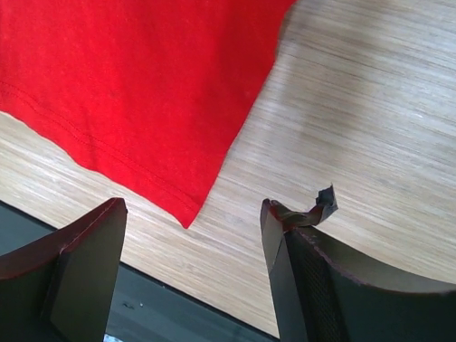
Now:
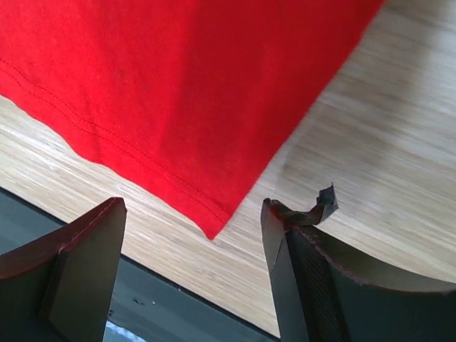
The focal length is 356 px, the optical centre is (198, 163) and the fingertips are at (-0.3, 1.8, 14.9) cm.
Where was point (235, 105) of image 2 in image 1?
[197, 113]
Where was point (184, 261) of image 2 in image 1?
[166, 256]
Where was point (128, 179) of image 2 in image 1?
[118, 183]
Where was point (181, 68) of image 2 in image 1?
[157, 87]
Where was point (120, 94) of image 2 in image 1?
[112, 111]
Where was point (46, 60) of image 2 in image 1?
[55, 88]
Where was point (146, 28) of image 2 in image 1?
[131, 59]
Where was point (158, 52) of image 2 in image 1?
[141, 76]
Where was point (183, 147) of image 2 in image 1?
[161, 150]
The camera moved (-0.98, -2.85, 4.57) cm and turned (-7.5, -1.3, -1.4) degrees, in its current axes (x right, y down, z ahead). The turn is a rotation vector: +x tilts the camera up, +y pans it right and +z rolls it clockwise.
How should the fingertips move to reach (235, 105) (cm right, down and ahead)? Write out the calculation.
Same point in image 1: (197, 113)
Lens distortion: small
Without the rotation = (197, 113) rotated by (7.5, 1.3, 1.4) degrees = (207, 64)
Parallax in y = 64 − 105 = -41 px
Pixels from centre = 64 − 163 = -99 px
Depth = (focal length × move down − pixels from centre × move ahead) / parallax = (356 × (-2.85) − (-99) × 4.57) / (-41) = (-1014.6 − (-452.43)) / (-41) = -562.17 / (-41) = 13.7 cm
Right of the camera = (x − centre x) × depth / focal length = (235 − 198) × 13.7 / 356 = 1.4 cm
Down from the camera = (y − centre y) × depth / focal length = (105 − 163) × 13.7 / 356 = -2.2 cm
From the fingertips = (right, down, depth) − fingertips = (1.4, -2.2, 13.7) − (-0.3, 1.8, 14.9) = (1.7, -4.0, -1.2) cm
Is that point where the fingertips would close? no
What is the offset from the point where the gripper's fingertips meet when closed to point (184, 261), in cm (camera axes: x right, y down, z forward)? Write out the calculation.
Same point in image 1: (166, 256)
Lens distortion: small
Without the rotation = (166, 256) rotated by (7.5, 1.3, 1.4) degrees = (173, 207)
Parallax in y = 207 − 261 = -54 px
Pixels from centre = 207 − 163 = 44 px
Depth = (focal length × move down − pixels from centre × move ahead) / parallax = (356 × (-2.85) − 44 × 4.57) / (-54) = (-1014.6 − 201.08) / (-54) = -1215.68 / (-54) = 22.5 cm
Right of the camera = (x − centre x) × depth / focal length = (184 − 198) × 22.5 / 356 = -0.9 cm
Down from the camera = (y − centre y) × depth / focal length = (261 − 163) × 22.5 / 356 = 6.2 cm
From the fingertips = (right, down, depth) − fingertips = (-0.9, 6.2, 22.5) − (-0.3, 1.8, 14.9) = (-0.6, 4.4, 7.6) cm
Is that point where the fingertips would close? no
